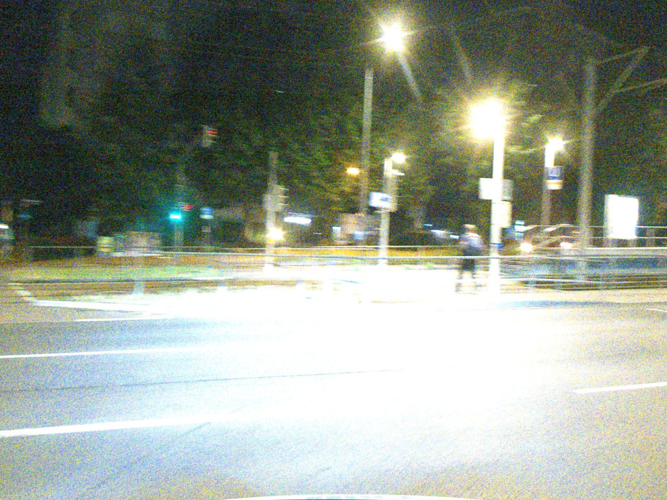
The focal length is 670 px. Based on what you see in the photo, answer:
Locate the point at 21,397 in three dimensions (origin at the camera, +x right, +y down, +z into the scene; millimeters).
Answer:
(-2824, 1269, 6060)

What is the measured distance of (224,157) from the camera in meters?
43.1

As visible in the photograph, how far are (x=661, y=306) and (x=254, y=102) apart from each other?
34422 millimetres

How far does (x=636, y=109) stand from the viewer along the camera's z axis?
43.2 m

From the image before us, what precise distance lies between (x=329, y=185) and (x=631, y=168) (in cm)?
1964

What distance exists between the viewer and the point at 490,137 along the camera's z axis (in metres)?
41.4

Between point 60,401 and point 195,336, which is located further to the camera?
point 195,336

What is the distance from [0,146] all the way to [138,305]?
37.5 meters

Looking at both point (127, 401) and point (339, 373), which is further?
point (339, 373)

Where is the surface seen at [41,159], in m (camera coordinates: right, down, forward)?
(-18.99, -5.62, 43.46)

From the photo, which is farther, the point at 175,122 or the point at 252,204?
the point at 252,204

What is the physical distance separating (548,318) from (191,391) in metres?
8.06

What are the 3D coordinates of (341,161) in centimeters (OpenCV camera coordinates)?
(48, -542, 4326)

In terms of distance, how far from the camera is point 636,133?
43.5 metres

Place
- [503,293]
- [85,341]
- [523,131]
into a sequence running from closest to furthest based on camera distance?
[85,341], [503,293], [523,131]

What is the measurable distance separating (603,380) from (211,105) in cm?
3896

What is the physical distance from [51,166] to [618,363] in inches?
1630

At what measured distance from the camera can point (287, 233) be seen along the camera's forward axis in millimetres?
52709

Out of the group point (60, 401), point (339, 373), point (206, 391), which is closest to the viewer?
point (60, 401)

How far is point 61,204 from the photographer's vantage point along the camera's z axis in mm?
43181

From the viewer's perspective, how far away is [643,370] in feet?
26.8

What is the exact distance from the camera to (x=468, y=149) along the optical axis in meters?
43.4

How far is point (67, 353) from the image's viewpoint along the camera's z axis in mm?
8197
